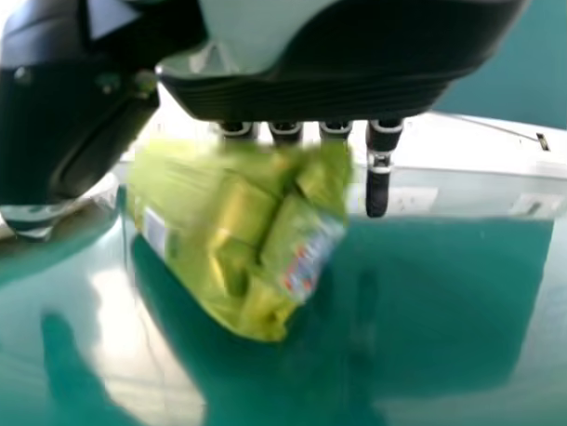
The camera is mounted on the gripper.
Checking: how far is point (548, 166) from my camera right now? 515 mm.
Camera distance of point (552, 155)? 522 mm.
Estimate the camera's range to point (535, 126). 560 mm.
Please compute the straight-line distance between point (511, 148) and point (541, 25). 293 mm.
Say how far point (535, 126) is from point (539, 145). 57 mm.
What distance separates point (541, 25) from the camera? 525 mm.
how far away is point (511, 148) from the camera in this shot 528 mm.
Find the depth of point (512, 73). 558 mm.
